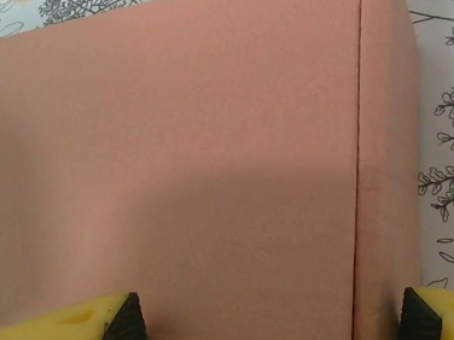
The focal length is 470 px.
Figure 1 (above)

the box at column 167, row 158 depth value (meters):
0.109
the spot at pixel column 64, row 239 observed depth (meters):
0.120
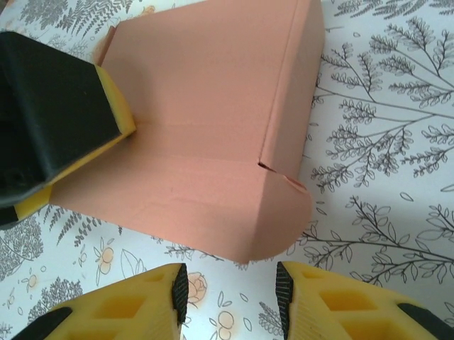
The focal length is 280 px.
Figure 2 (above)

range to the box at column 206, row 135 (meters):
0.127
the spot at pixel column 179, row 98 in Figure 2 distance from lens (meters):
0.143
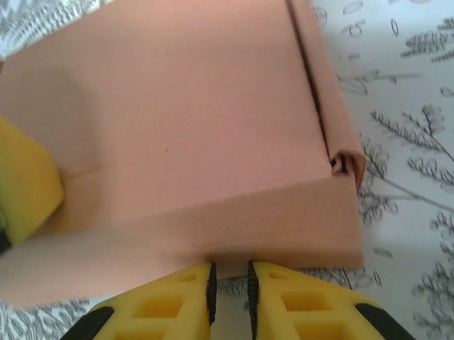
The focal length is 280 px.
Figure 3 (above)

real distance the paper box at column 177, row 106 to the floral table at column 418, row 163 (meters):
0.084
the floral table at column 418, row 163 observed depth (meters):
0.091
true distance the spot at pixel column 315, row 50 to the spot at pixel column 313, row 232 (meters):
0.061
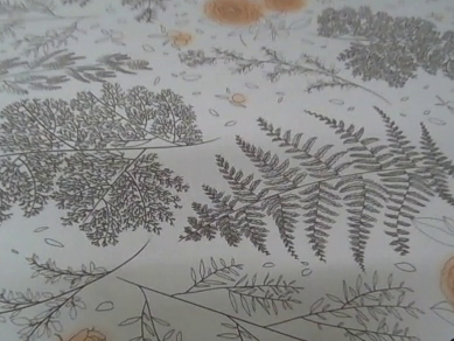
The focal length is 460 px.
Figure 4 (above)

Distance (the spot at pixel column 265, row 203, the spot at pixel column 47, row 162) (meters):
0.110
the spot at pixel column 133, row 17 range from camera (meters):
0.313
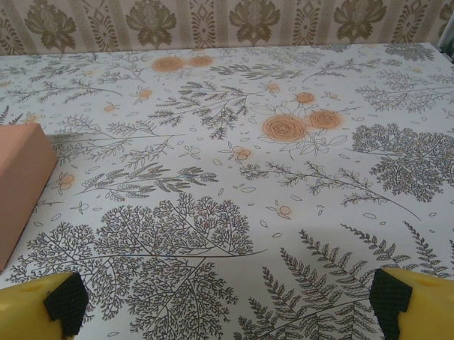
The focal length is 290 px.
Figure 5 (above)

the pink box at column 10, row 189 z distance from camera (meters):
0.193
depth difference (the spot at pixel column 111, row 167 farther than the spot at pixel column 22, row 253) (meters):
0.052
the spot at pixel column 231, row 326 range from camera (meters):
0.159
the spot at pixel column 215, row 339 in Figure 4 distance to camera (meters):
0.178
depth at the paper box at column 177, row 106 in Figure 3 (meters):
0.100
